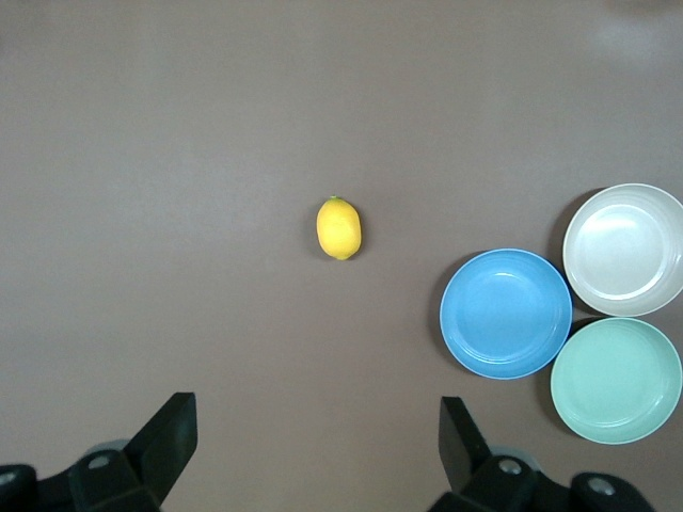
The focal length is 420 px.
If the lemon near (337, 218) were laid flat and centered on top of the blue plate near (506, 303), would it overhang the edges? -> No
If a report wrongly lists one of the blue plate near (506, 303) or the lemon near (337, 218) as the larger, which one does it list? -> The lemon
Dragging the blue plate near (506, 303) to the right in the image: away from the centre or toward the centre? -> Away from the centre
